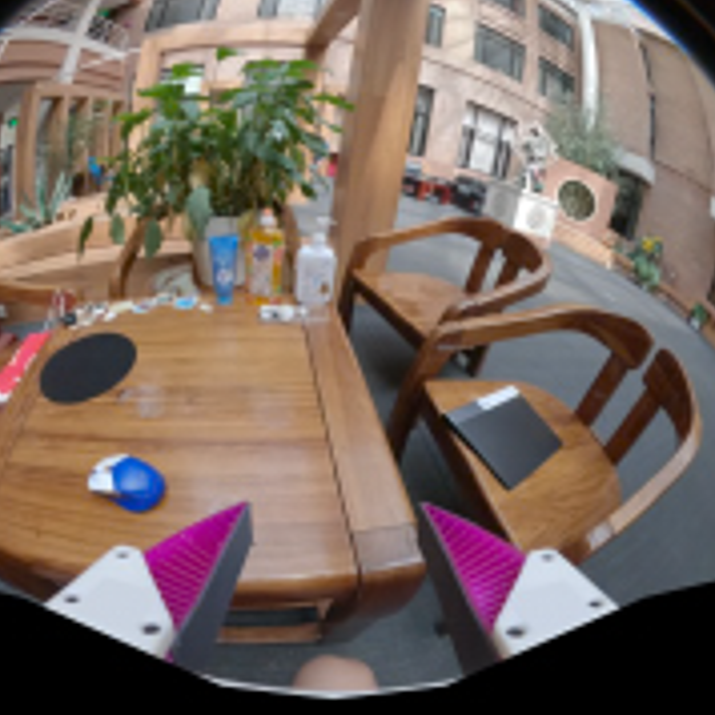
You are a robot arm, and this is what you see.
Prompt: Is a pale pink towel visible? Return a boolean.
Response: False

